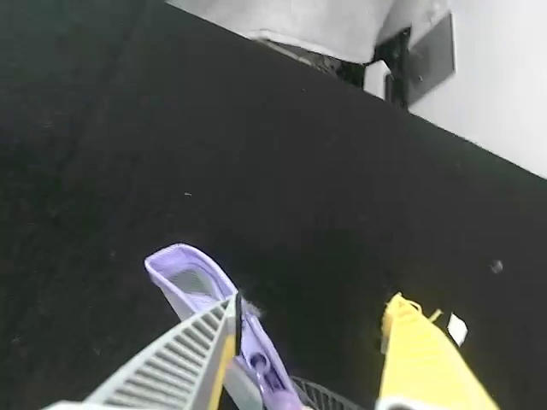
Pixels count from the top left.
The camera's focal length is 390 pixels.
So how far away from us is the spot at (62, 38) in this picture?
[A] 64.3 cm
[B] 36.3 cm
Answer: B
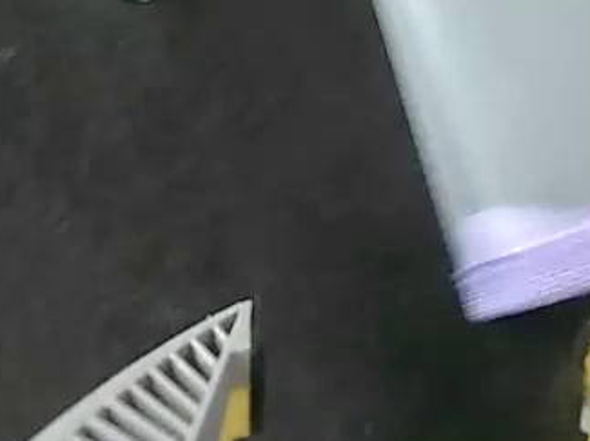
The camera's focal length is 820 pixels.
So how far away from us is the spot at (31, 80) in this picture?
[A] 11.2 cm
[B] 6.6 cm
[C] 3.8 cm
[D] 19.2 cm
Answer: D
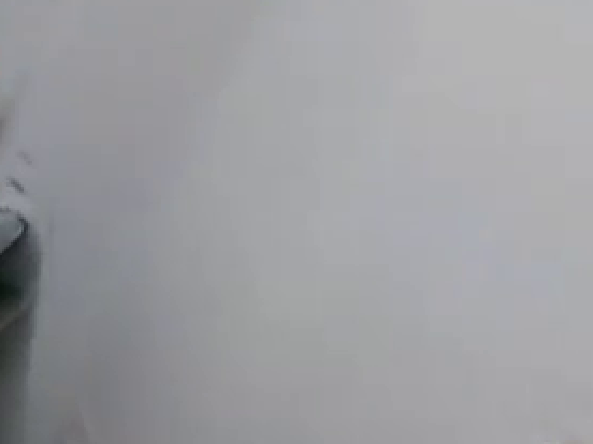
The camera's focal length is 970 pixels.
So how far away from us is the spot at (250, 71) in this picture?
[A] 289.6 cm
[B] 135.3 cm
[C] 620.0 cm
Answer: B
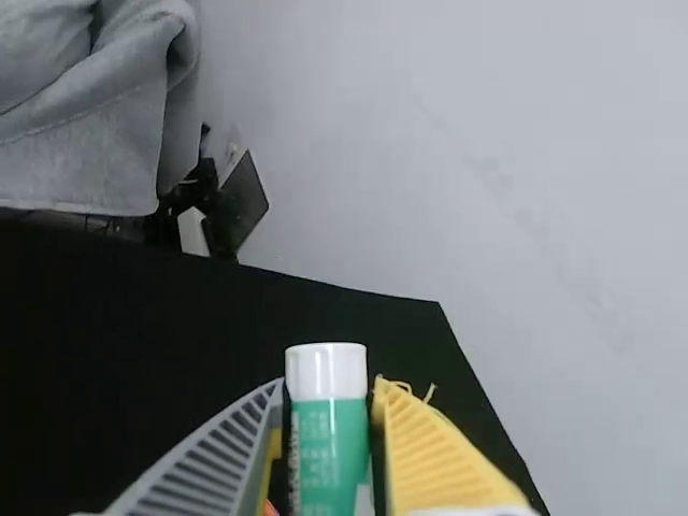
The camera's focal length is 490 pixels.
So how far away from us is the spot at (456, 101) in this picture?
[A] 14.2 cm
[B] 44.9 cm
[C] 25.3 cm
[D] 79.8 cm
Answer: D
